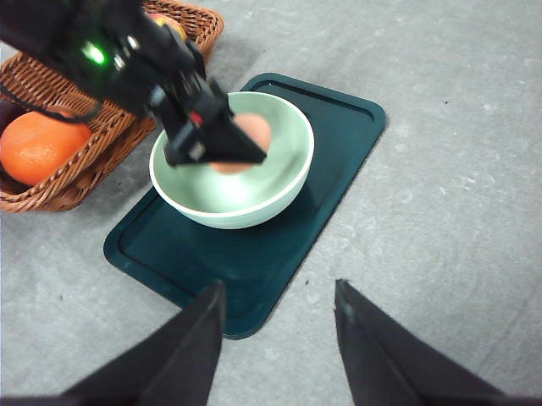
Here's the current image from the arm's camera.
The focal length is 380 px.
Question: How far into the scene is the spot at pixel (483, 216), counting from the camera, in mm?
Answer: 318

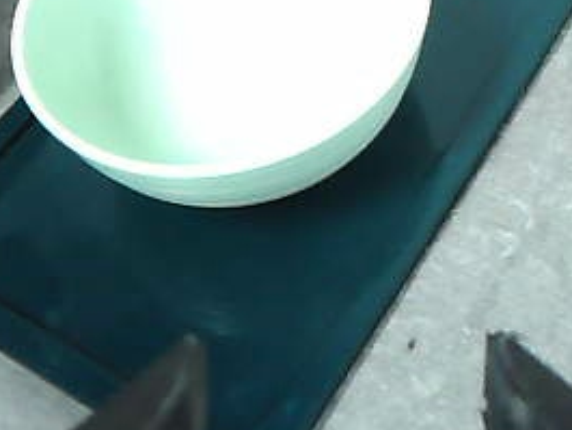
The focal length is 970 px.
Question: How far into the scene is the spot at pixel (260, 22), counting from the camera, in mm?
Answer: 355

